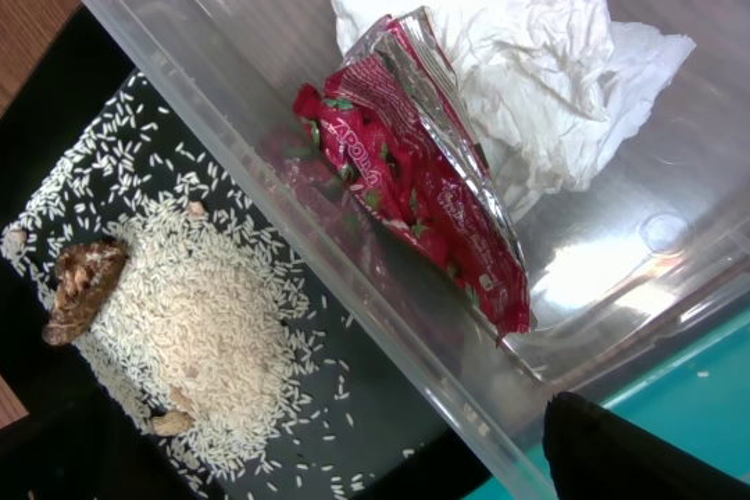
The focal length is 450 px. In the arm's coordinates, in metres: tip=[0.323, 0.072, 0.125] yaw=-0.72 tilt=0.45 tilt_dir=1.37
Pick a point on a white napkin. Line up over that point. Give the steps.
White napkin: at (563, 71)
Going straight down, the gripper lands at: (390, 302)
Gap right in the image ≈ 0.064 m
Gap up in the image ≈ 0.095 m
Image right, in the arm's axes = (cos(yaw), sin(yaw)) = (cos(-0.72), sin(-0.72)) = (0.752, -0.659)
Image up, in the arm's axes = (-sin(yaw), cos(yaw)) = (0.659, 0.752)
Move = gap right · image right + gap up · image up = 0.064 · (0.752, -0.659) + 0.095 · (0.659, 0.752) = (0.111, 0.029) m
Goal = tip + move = (0.323, 0.072) + (0.111, 0.029) = (0.434, 0.101) m
Distance to move = √(0.111² + 0.029²) = 0.115 m
Already lined up (within 0.02 m)? 0.115 ≥ 0.02, so no
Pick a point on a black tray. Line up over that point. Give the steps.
Black tray: at (85, 67)
Going straight down, the gripper lands at: (390, 302)
Gap right in the image ≈ -0.154 m
Gap up in the image ≈ 0.116 m
Image right, in the arm's axes = (cos(yaw), sin(yaw)) = (cos(-0.72), sin(-0.72)) = (0.752, -0.659)
Image up, in the arm's axes = (-sin(yaw), cos(yaw)) = (0.659, 0.752)
Move = gap right · image right + gap up · image up = -0.154 · (0.752, -0.659) + 0.116 · (0.659, 0.752) = (-0.039, 0.189) m
Goal = tip + move = (0.323, 0.072) + (-0.039, 0.189) = (0.284, 0.261) m
Distance to move = √((-0.039)² + 0.189²) = 0.193 m
Already lined up (within 0.02 m)? 0.193 ≥ 0.02, so no
